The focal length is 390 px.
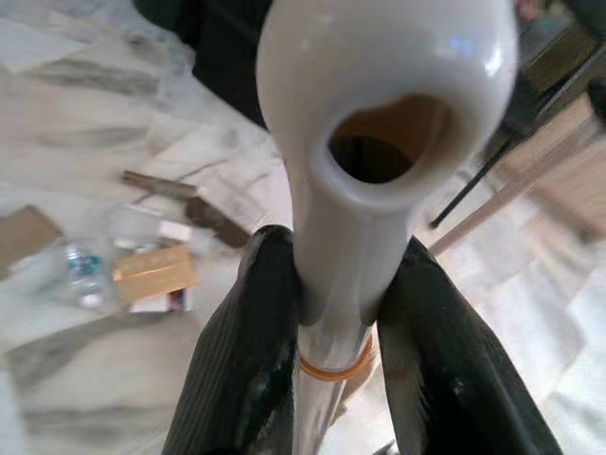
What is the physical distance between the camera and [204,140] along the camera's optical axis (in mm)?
1020

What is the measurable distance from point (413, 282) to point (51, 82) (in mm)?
1106

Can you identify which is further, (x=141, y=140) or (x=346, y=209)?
(x=141, y=140)

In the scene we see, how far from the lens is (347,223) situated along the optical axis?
0.063 meters

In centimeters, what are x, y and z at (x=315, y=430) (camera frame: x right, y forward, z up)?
(0.2, 13.1, -7.0)

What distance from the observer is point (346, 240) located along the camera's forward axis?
6.5 centimetres

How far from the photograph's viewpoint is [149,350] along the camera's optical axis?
0.722m

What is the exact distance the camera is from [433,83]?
0.065 meters

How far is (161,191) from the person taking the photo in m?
0.882

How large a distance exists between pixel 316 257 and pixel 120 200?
2.906 ft

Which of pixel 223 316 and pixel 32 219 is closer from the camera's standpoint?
pixel 223 316

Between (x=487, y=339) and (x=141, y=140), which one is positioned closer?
(x=487, y=339)

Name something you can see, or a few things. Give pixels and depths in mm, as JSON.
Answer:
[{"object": "broom handle", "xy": [379, 141], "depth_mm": 67}]

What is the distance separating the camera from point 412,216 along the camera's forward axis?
66mm

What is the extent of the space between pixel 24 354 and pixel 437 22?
79.7 centimetres

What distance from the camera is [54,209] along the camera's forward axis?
2.599ft

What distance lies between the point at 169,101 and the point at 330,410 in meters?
1.057

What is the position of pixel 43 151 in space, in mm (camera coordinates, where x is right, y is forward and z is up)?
(-579, 838, 162)
